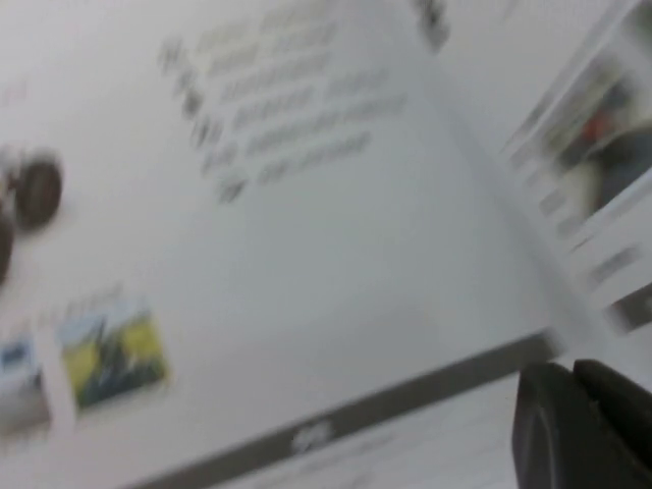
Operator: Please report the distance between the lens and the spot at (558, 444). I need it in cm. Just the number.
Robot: 8
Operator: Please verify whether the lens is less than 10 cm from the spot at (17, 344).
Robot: no
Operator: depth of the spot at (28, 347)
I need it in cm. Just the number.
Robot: 20
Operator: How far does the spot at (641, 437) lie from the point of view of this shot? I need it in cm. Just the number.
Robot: 9
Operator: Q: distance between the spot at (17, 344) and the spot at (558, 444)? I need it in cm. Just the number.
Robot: 18
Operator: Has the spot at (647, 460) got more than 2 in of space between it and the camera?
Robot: yes
